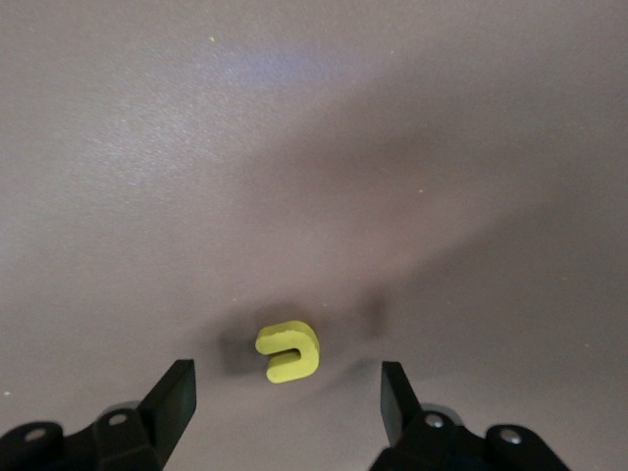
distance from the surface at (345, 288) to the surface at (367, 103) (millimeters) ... 72
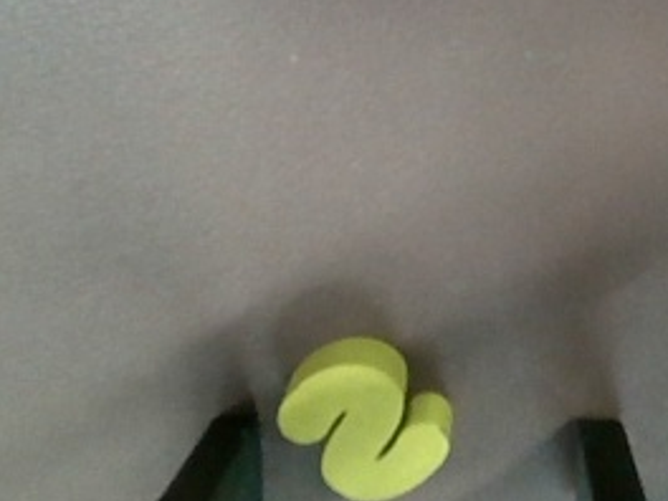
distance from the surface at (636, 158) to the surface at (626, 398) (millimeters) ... 40
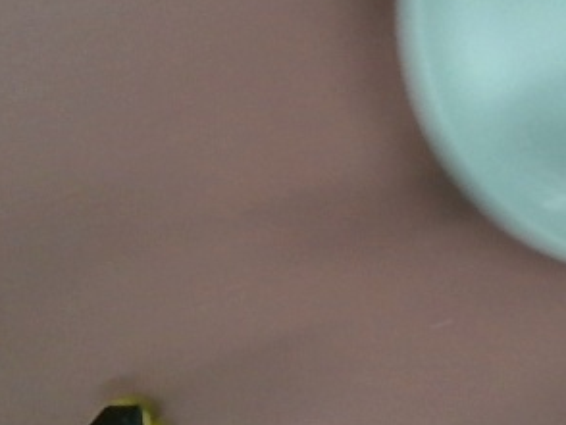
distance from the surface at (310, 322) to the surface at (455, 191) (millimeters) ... 78
